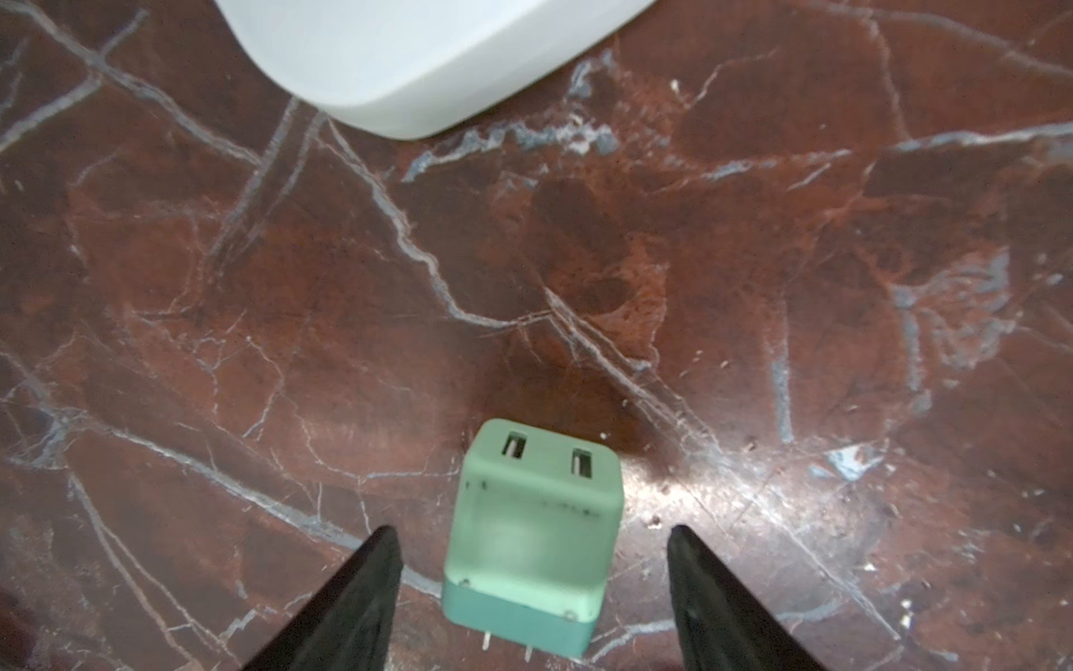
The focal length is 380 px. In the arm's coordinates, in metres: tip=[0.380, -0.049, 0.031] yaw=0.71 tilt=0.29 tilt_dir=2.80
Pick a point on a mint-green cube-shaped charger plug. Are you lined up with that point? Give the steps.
Mint-green cube-shaped charger plug: pixel (532, 534)
Spot straight below the gripper: (531, 551)
Error right in the picture ≈ 0.000 m
Error up in the picture ≈ 0.005 m
Picture right, in the arm's axes = (cos(yaw), sin(yaw)) = (cos(0.71), sin(0.71)) = (0.758, 0.652)
Picture up, in the arm's axes = (-sin(yaw), cos(yaw)) = (-0.652, 0.758)
Move = error right × picture right + error up × picture up = 0.000 × (0.758, 0.652) + 0.005 × (-0.652, 0.758) = (-0.003, 0.004) m
Goal = tip + move = (0.380, -0.049) + (-0.003, 0.004) = (0.377, -0.045) m
Length of the move = √((-0.003)² + 0.004²) = 0.005 m
Lined up (within 0.02 m)? 0.005 < 0.02, so yes
